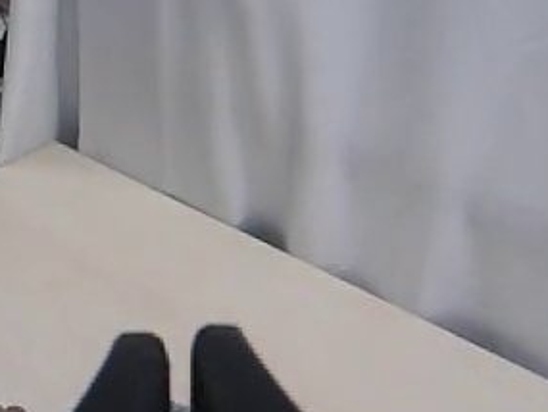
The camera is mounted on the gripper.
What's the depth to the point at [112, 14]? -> 83 centimeters
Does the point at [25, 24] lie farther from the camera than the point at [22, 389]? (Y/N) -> Y
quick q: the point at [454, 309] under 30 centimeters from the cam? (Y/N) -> N
